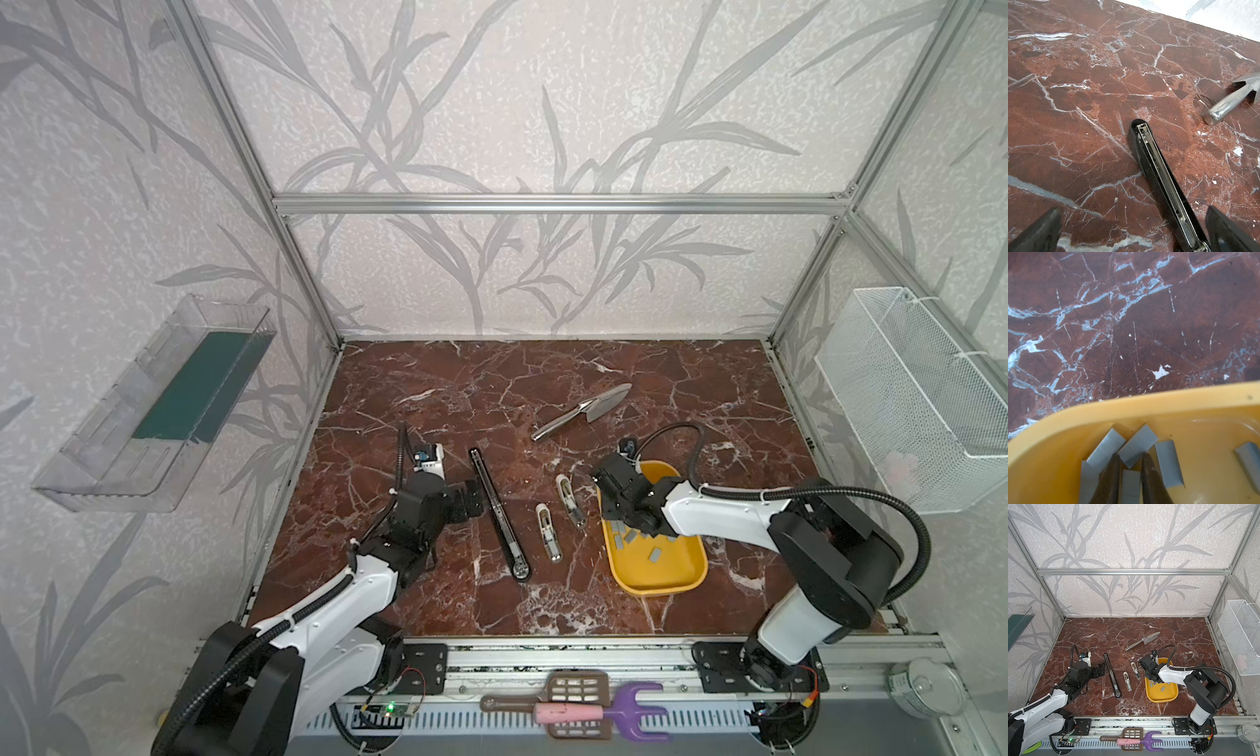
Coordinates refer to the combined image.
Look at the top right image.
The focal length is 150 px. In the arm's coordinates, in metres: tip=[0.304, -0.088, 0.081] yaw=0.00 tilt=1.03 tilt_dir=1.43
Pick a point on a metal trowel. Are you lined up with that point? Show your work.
Metal trowel: at (1237, 97)
Where the gripper would land if it went straight down: (1115, 220)
Gap right in the picture ≈ 0.201 m
Gap up in the picture ≈ 0.174 m
Picture right, in the arm's axes = (cos(yaw), sin(yaw)) = (cos(0.00), sin(0.00)) = (1.000, 0.000)
Picture up, in the arm's axes = (-sin(yaw), cos(yaw)) = (0.000, 1.000)
Move = gap right × picture right + gap up × picture up = 0.201 × (1.000, 0.000) + 0.174 × (0.000, 1.000) = (0.201, 0.174) m
Goal = tip + move = (0.304, -0.088) + (0.201, 0.174) = (0.505, 0.086) m
Length of the move = √(0.201² + 0.174²) = 0.266 m
Lined up (within 0.02 m)? 0.266 ≥ 0.02, so no
